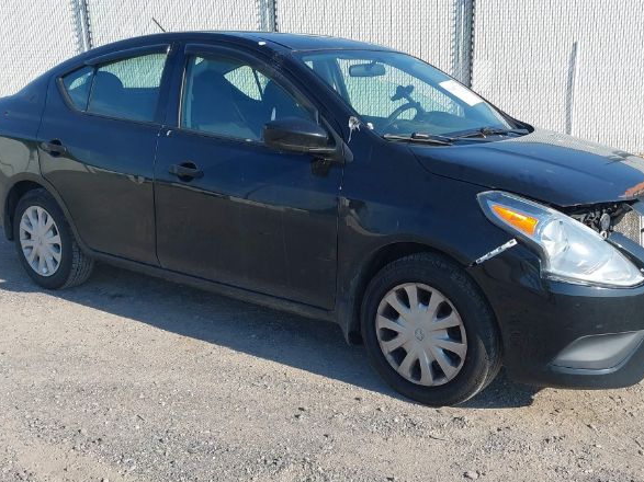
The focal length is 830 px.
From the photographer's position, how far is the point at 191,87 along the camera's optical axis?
192 inches

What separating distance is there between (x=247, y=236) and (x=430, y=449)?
159 cm

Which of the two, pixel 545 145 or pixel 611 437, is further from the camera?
pixel 545 145

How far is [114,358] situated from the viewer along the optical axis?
15.2 feet

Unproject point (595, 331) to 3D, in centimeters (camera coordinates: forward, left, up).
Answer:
(349, -117, -39)

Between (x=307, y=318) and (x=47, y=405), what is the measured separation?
1.53 m

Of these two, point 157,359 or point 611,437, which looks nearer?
point 611,437

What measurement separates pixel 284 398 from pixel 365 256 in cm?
80

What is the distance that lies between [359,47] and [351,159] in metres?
1.29

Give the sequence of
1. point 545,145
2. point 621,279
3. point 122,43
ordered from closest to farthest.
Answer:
1. point 621,279
2. point 545,145
3. point 122,43

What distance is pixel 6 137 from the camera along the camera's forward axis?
583cm

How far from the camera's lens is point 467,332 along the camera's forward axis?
3719 mm

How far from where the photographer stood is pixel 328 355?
4.60 metres

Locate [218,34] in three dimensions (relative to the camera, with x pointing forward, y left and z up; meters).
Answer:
(4.89, 0.60, 1.21)

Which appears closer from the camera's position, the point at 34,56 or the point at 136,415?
the point at 136,415

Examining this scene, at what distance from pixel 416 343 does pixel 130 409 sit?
140cm

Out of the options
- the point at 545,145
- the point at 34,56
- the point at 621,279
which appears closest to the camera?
the point at 621,279

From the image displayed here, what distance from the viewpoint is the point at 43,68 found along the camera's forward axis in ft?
41.8

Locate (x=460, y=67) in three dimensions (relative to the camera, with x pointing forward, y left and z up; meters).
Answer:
(11.73, -1.97, 2.48)

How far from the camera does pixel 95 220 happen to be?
209 inches

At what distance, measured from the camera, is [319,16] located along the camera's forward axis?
11.9m

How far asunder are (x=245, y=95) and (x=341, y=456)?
2.14m

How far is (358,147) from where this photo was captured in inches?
162
